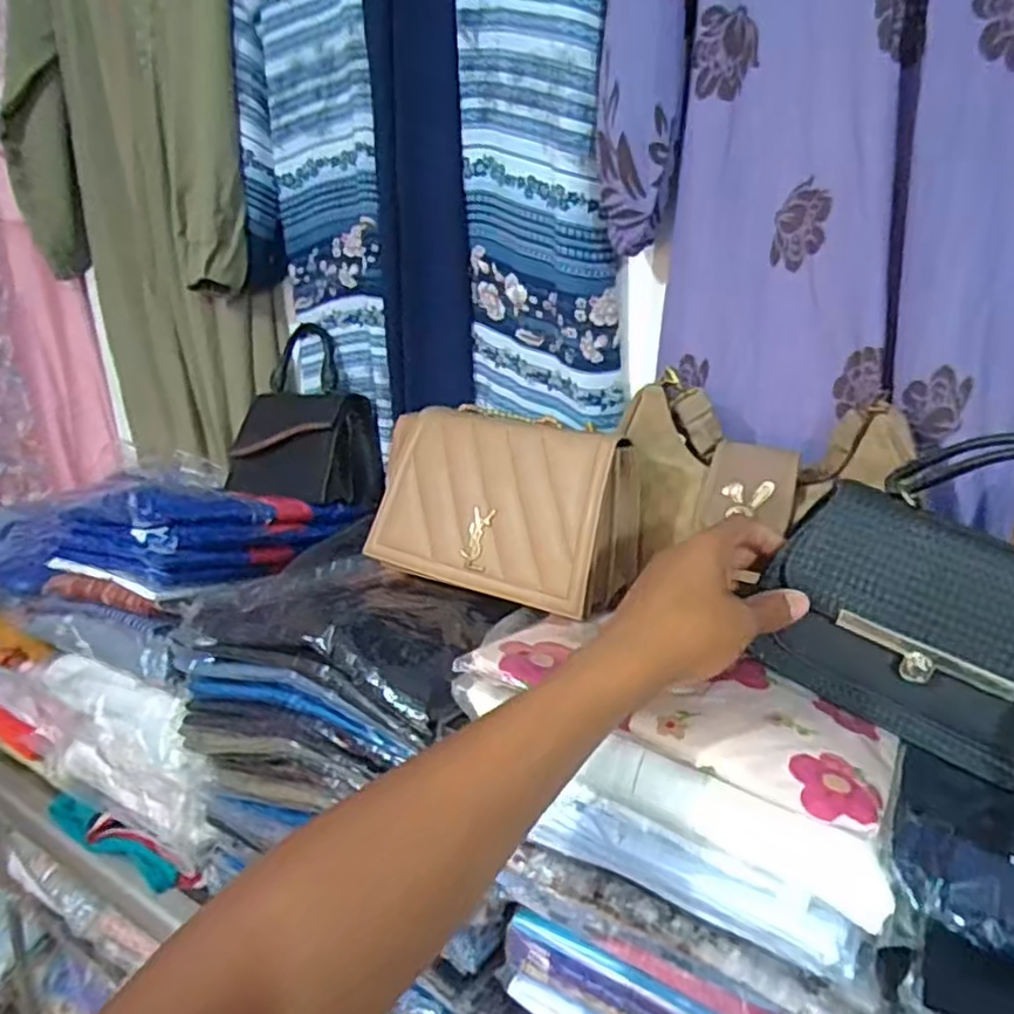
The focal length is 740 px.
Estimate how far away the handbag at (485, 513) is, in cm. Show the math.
Edge pixels: (386, 475), (640, 539)
True size ≈ 21.9 cm
Size in the image = sqrt((640 - 386)^2 + (539 - 475)^2) = 262 px
Depth = focal length * true size / size in the image = 740 * 21.9 / 262 = 61.9 cm
